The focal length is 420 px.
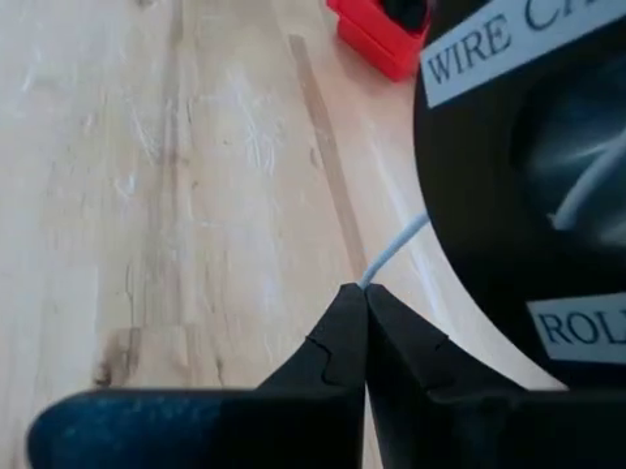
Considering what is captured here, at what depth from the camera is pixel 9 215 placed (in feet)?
0.66

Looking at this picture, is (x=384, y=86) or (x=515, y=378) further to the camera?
(x=384, y=86)

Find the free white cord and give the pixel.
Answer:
(393,246)

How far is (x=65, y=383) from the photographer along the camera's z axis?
170mm

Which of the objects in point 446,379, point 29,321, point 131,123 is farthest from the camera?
point 131,123

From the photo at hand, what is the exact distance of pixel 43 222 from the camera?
0.20 metres

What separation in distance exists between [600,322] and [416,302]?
18.4cm

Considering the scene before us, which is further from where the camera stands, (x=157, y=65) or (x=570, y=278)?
(x=157, y=65)

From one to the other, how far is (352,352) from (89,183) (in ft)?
0.67

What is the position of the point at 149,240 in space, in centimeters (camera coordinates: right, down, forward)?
(-8.2, 0.3, 21.6)

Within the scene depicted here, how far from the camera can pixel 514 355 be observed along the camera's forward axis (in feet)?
0.79

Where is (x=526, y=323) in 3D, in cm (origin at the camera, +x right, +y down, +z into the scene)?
(3.6, 1.5, 7.0)

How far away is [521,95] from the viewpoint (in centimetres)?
6.1

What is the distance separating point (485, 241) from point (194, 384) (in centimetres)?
15.0

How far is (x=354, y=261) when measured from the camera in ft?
0.81

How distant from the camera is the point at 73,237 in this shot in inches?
8.06

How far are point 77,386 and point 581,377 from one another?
0.18 meters

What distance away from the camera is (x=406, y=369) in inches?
2.62
